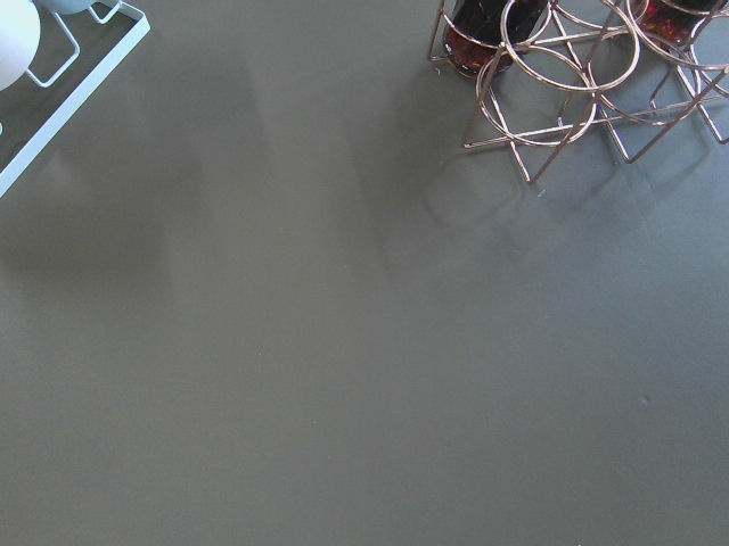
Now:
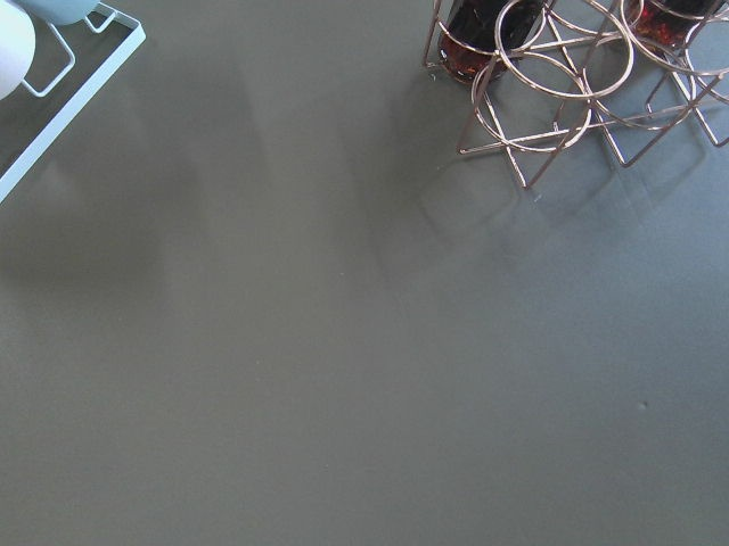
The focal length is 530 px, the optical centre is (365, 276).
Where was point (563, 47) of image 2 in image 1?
[568, 42]
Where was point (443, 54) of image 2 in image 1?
[448, 47]
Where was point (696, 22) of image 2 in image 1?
[701, 17]
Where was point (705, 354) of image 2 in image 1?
[707, 350]
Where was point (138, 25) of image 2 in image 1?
[142, 16]
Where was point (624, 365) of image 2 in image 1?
[627, 360]
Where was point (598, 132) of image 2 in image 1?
[602, 128]
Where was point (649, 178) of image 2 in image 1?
[653, 173]
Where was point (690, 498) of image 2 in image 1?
[691, 493]
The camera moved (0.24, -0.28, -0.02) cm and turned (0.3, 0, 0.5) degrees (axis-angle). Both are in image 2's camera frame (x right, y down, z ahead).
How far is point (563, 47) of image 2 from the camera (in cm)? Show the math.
Match in image 1: (568, 42)
Lens distortion: small
With the camera's turn undone = (568, 42) rotated by (-0.3, 0, -0.5) degrees = (565, 44)
Disparity in y = 44 - 47 = -3 px, too small to triangulate
Depth by eye: about 47.1 cm
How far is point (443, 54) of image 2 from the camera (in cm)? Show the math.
Match in image 1: (448, 47)
Lens distortion: small
With the camera's turn undone = (448, 47) rotated by (-0.3, 0, -0.5) degrees = (446, 50)
Disparity in y = 50 - 54 = -4 px, too small to triangulate
Depth by eye: about 43.9 cm
